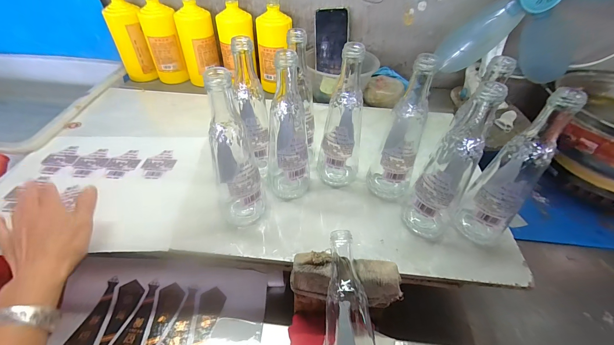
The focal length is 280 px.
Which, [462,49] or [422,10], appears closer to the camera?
[462,49]

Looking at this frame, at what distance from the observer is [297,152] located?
1.279ft

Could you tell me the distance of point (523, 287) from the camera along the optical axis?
362 mm

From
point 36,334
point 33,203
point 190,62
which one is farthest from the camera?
point 190,62

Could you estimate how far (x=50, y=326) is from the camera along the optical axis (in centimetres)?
27.5

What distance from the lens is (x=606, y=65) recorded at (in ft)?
2.404

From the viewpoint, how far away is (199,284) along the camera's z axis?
450 mm

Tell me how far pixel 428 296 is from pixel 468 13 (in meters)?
0.591

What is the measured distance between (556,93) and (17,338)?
552mm

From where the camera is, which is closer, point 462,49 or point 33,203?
point 33,203

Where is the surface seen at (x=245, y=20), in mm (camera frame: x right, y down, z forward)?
(-137, -339, 628)

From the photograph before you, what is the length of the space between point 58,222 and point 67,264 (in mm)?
53

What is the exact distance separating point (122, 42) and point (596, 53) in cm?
109.9

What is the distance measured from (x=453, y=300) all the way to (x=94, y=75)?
102.0cm

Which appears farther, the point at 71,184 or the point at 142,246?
the point at 71,184

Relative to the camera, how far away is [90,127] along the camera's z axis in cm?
58.0

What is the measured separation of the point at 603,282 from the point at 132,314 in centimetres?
79.5

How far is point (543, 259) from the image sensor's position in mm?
537

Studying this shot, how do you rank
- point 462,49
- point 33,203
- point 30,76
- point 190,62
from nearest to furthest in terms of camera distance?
1. point 33,203
2. point 462,49
3. point 190,62
4. point 30,76

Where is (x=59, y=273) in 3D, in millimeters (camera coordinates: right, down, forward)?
(-264, 108, 302)

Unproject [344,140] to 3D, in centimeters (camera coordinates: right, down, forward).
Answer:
(5.4, -4.7, 40.7)

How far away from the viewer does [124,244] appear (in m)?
0.380

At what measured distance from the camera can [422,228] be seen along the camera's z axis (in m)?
0.412
